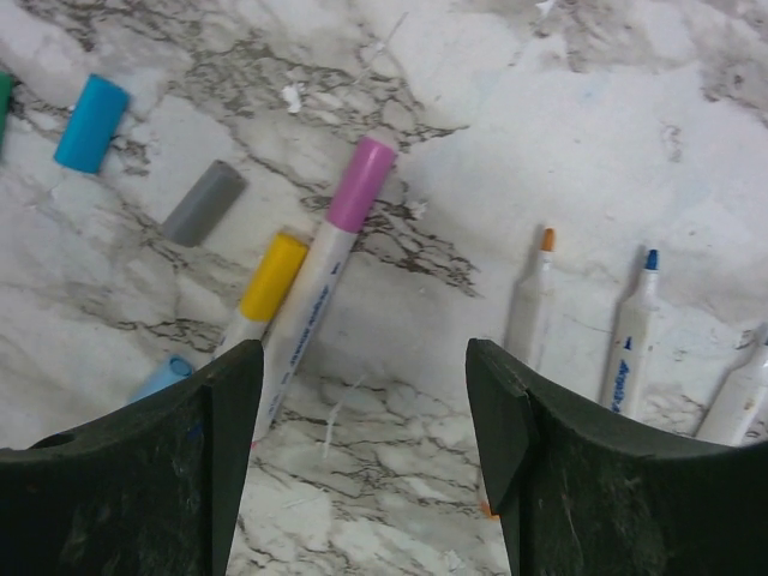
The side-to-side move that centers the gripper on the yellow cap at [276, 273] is 3.0 cm to the left.
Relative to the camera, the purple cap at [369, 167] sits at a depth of 15.1 cm.
